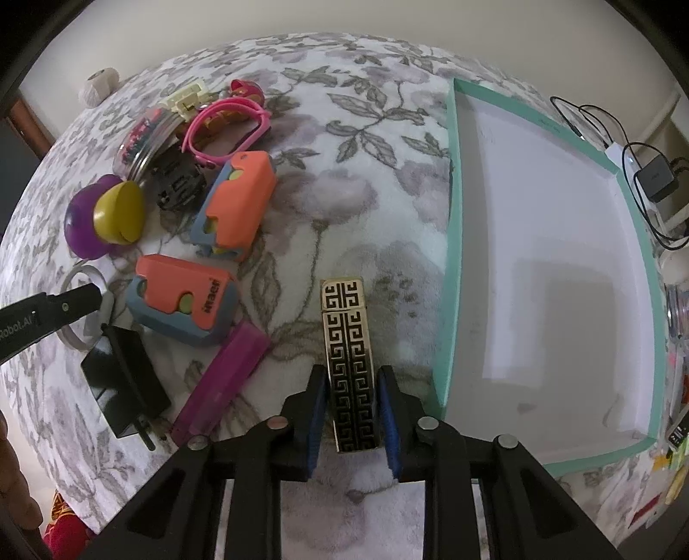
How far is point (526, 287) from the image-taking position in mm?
137

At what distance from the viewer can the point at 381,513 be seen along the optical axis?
0.106 meters

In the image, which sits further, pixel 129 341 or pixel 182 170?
pixel 182 170

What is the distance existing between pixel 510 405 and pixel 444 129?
211 mm

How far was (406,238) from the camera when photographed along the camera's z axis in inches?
5.76

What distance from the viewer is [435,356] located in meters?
0.128

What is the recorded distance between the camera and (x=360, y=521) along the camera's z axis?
104 mm

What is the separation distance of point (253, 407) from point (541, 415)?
16.2 centimetres

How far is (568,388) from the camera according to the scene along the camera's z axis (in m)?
0.120

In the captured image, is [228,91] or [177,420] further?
[228,91]

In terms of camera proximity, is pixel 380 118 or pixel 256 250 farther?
pixel 380 118

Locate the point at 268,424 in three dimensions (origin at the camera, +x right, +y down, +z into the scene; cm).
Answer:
(-2.5, 3.8, 7.5)

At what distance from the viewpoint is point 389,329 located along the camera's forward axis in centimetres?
13.2

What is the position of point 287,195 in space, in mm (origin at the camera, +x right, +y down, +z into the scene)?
(-38, -68, 154)

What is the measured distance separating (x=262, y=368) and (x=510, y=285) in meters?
0.146

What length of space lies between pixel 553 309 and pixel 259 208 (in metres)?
0.191

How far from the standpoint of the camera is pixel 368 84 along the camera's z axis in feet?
0.634

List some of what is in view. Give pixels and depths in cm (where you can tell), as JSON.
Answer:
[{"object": "black adapter", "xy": [123, 381]}, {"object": "teal tray", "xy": [453, 241]}, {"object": "pink watch band", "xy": [224, 125]}, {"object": "magenta bar", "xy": [222, 379], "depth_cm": 11.5}, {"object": "charger", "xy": [655, 177]}, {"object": "gold-and-black patterned bar", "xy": [349, 362], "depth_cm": 11.3}]
